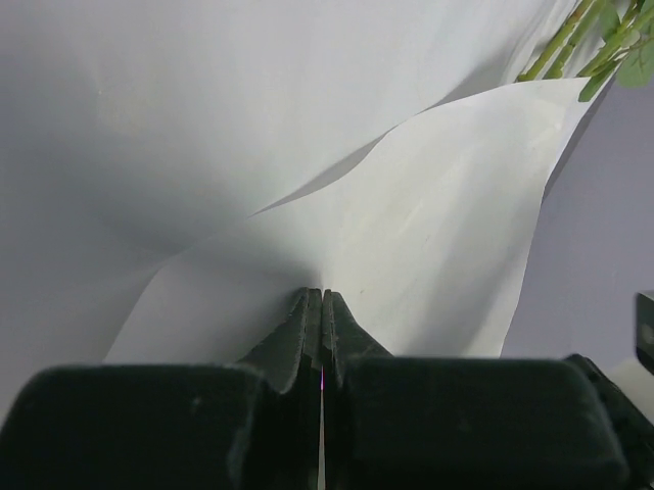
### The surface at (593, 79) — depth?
253 millimeters

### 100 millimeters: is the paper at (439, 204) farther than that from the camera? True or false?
true

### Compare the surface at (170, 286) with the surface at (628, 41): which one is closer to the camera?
the surface at (170, 286)

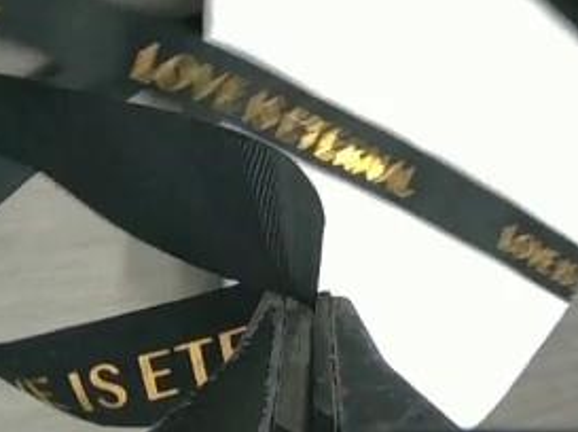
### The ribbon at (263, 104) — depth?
278 millimeters

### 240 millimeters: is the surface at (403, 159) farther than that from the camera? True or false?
true

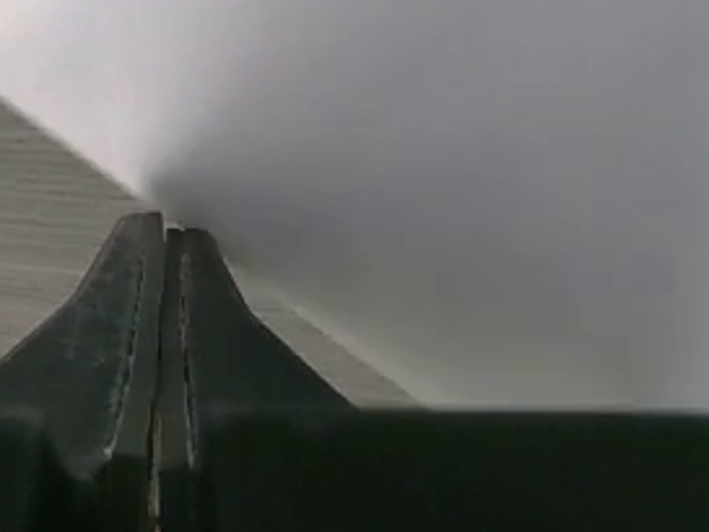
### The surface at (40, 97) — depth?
164 millimeters

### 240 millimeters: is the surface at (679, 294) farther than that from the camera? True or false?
false

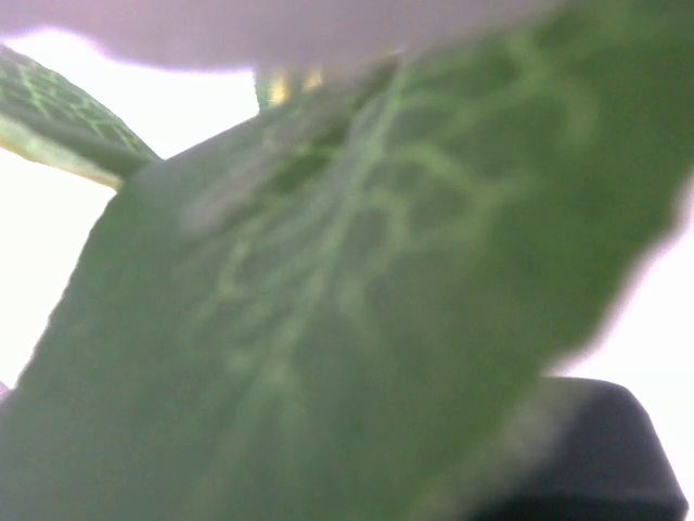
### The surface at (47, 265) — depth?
243 millimeters

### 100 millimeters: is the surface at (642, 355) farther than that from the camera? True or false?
true

